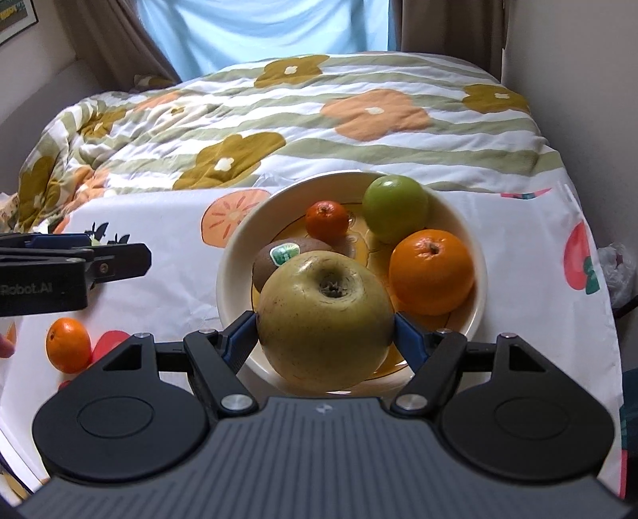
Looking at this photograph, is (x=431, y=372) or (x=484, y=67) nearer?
(x=431, y=372)

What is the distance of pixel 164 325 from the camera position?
0.230 meters

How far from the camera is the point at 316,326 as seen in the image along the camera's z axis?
0.105m

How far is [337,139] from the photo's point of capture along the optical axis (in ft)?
2.142

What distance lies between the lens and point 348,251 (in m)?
0.245

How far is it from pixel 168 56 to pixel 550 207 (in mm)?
1795

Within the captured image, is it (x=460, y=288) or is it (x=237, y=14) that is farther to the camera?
(x=237, y=14)

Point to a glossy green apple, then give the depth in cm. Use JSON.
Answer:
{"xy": [395, 214], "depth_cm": 21.7}

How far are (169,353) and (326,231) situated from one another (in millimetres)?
172

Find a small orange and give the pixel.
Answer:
[68,345]

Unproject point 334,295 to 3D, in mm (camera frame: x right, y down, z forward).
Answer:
(5, 19, 114)

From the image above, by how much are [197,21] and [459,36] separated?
4.139ft

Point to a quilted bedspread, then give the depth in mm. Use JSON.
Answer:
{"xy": [359, 120], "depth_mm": 691}

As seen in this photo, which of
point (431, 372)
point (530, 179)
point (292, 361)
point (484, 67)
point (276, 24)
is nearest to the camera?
point (431, 372)

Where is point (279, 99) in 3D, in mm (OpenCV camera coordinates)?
(-131, -445, 829)

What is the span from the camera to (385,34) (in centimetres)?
114.7

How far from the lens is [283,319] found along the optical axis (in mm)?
109

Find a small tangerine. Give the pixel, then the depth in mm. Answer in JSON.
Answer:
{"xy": [327, 218], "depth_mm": 235}

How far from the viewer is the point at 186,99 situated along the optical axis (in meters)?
0.951

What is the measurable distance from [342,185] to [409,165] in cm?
36.5

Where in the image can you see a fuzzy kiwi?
(279,256)

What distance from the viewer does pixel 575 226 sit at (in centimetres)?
20.3
